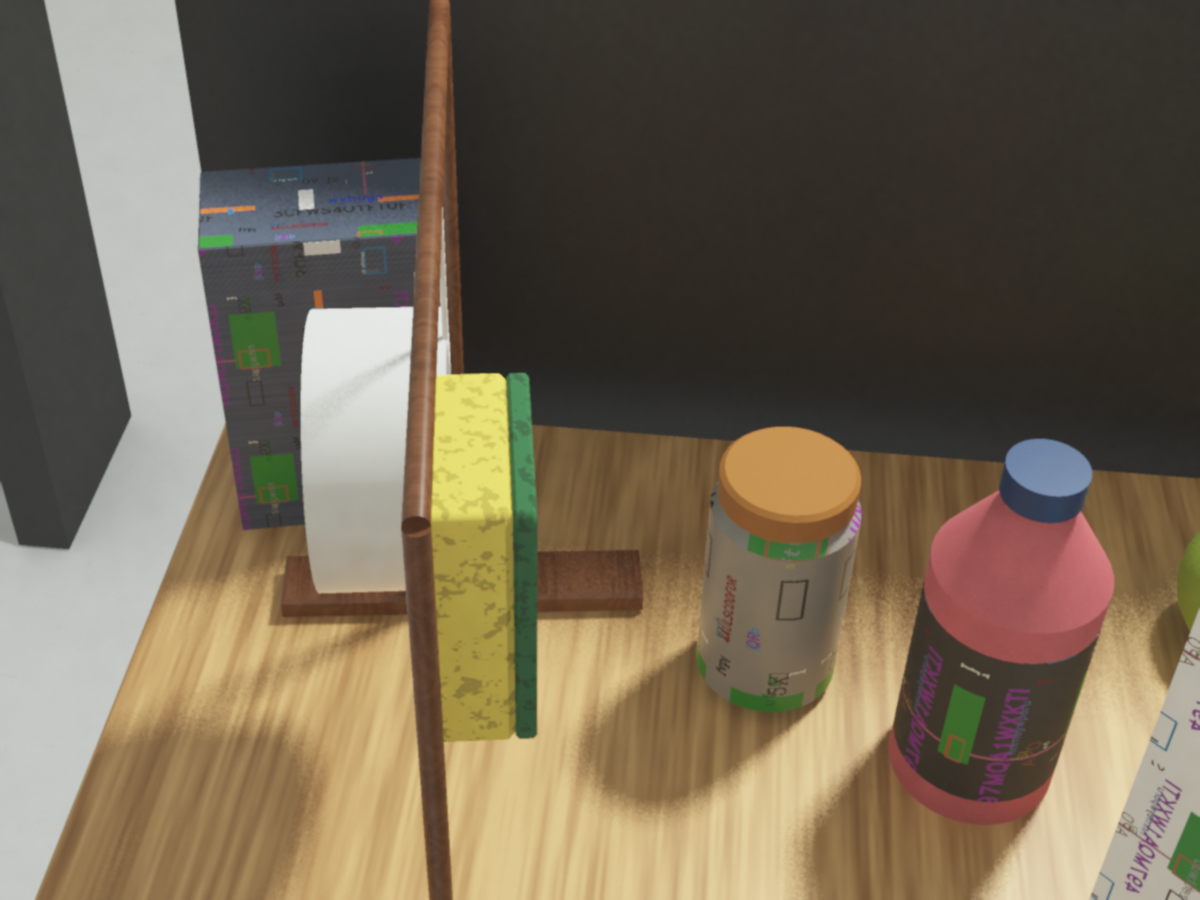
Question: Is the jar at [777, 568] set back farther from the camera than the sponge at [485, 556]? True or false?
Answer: True.

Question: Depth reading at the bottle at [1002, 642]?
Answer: 23.9 inches.

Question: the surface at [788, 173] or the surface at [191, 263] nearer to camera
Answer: The surface at [788, 173].

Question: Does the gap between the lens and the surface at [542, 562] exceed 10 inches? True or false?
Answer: True.

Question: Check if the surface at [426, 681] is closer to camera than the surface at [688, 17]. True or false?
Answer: True.

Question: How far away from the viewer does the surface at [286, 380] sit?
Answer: 29.0 inches.

